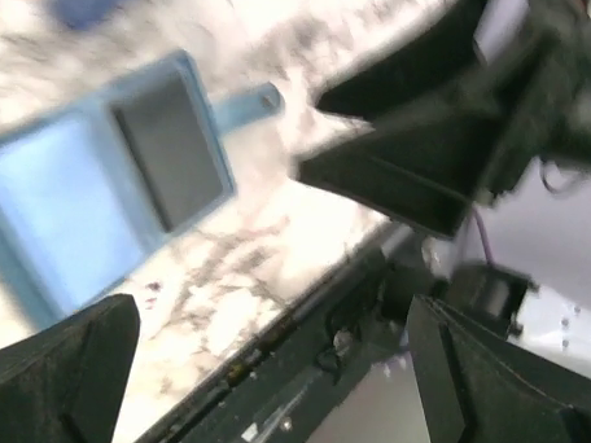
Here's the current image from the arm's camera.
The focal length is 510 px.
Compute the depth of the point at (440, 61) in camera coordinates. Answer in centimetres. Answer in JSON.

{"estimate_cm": 27.3}

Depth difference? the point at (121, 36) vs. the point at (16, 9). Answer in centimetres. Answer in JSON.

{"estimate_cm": 4.2}

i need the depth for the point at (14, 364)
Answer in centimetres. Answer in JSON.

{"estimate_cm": 9.1}

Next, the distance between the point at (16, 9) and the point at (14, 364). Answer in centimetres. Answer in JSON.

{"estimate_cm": 21.3}

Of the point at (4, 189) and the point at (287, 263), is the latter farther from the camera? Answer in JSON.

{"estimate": true}

